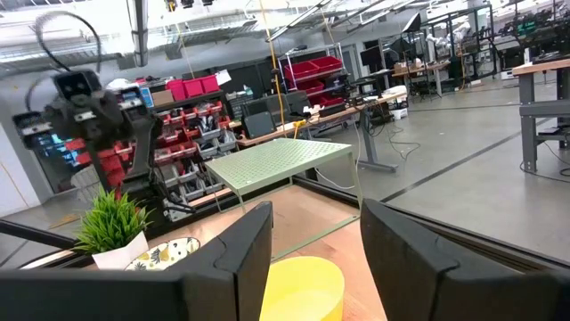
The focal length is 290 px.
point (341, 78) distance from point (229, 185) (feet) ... 11
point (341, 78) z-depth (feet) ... 12
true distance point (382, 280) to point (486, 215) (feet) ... 7
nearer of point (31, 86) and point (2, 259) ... point (2, 259)
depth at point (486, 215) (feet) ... 6
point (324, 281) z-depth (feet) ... 1
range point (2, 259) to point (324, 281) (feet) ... 13
